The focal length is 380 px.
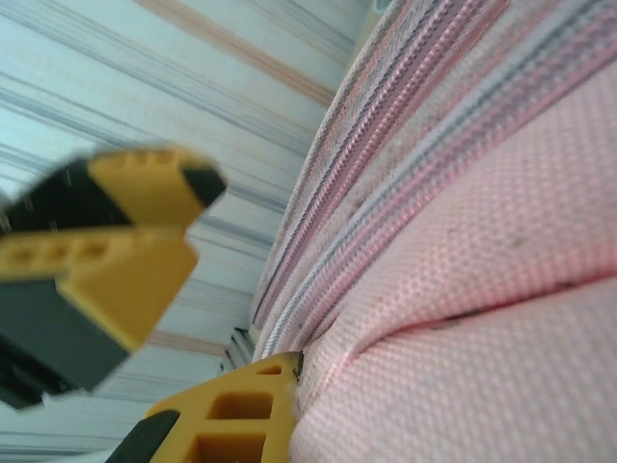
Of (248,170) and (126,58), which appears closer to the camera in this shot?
(126,58)

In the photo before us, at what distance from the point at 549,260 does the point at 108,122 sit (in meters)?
0.66

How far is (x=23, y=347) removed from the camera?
0.417ft

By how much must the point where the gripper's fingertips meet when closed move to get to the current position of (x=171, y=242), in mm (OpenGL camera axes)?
(-47, 29, -36)

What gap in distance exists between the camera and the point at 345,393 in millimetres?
55

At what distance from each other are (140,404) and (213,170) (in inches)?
26.18

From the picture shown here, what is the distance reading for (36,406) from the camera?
0.502 ft

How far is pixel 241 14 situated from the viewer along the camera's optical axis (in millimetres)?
634

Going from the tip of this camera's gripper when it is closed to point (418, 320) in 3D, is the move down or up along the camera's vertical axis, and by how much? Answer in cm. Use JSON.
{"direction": "up", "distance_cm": 2.0}

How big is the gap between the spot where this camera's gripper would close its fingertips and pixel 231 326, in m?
0.67

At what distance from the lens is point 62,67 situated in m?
0.55

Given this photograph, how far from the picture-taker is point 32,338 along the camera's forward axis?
0.12m

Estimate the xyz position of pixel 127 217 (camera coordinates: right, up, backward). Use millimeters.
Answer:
(-92, 6, -196)

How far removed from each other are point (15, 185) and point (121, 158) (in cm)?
49.2

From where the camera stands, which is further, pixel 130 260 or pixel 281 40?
pixel 281 40

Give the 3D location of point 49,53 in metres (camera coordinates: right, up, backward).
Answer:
(-0.368, 0.252, -0.540)

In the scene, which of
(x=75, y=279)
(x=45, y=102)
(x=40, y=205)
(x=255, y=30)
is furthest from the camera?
(x=255, y=30)

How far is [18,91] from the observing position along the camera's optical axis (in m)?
0.53

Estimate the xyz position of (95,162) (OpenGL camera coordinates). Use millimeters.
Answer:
(-104, 33, -187)

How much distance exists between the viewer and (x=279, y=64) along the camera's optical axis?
26.57 inches

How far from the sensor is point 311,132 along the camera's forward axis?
2.370 feet

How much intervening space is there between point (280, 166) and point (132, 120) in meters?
0.26

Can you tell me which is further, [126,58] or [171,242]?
[126,58]

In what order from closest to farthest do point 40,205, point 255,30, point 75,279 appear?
point 75,279 → point 40,205 → point 255,30

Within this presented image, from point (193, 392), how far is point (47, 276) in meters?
0.08

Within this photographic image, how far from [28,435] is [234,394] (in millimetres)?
770

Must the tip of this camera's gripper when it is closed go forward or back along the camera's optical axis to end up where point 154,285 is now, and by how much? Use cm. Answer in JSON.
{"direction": "forward", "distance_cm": 3.5}
